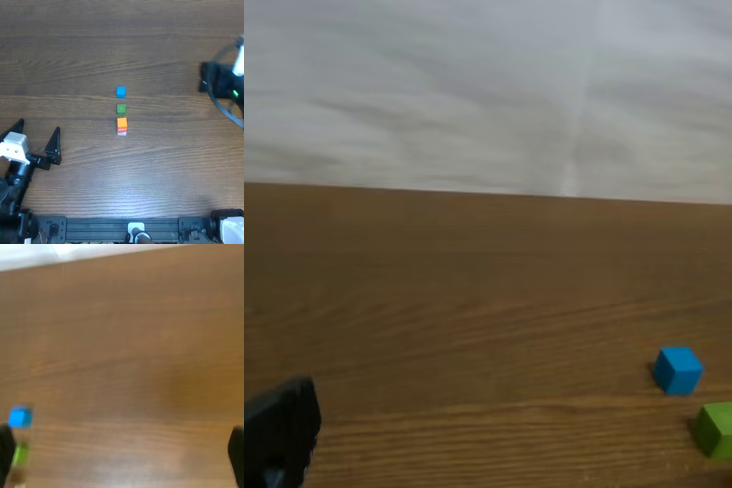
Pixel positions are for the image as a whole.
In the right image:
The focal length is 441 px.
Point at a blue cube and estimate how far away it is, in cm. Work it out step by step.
Location: (678, 369)
Endpoints: (652, 371), (702, 371)
Apparent span = 702 - 652 = 50 px
Real span ≈ 3.9 cm
Depth = focal length · real span / apparent span = 441 · 3.9 / 50 = 34.4 cm
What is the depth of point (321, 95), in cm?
54.2
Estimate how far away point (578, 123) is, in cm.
63.7
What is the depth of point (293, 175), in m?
0.583
